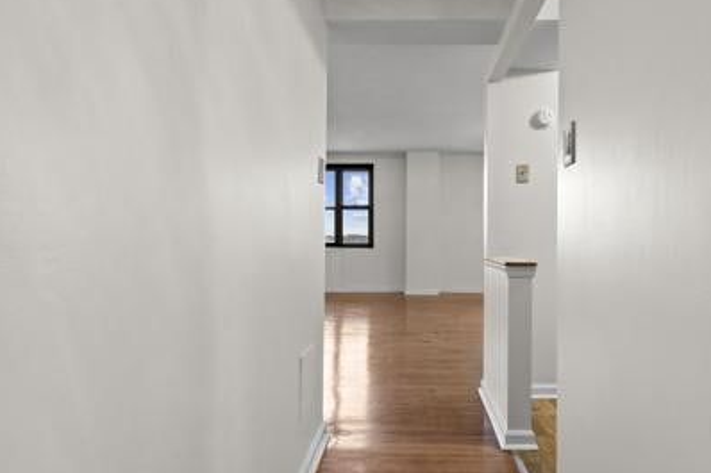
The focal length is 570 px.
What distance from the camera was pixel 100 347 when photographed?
0.92m

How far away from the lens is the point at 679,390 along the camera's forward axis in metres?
0.95

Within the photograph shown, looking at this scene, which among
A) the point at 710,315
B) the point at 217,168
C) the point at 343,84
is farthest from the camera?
the point at 343,84

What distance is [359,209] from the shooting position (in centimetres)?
1091

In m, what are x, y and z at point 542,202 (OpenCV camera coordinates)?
(1.28, -0.23, 3.81)

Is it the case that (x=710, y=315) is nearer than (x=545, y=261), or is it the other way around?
(x=710, y=315)

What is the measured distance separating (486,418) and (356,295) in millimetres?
7403

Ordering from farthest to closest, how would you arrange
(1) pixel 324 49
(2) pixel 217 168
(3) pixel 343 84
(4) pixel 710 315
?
(3) pixel 343 84
(1) pixel 324 49
(2) pixel 217 168
(4) pixel 710 315

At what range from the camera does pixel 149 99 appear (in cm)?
107

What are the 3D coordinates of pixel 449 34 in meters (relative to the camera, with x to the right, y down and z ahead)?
(0.55, -1.16, 3.28)

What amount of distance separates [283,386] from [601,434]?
1144 millimetres

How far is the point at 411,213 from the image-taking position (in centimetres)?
1042

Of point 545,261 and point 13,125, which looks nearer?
point 13,125

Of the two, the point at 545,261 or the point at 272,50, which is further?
the point at 545,261

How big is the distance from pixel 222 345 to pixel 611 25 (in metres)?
1.23

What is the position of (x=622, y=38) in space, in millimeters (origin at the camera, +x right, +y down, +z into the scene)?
(610, -452, 1256)

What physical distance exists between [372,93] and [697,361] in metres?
5.47

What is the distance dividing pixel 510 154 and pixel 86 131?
3326 millimetres

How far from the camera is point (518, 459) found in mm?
2724

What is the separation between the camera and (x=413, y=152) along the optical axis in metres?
10.4

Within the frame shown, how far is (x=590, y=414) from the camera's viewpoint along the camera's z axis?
4.87 ft

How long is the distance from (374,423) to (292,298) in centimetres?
140

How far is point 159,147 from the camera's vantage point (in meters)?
1.11
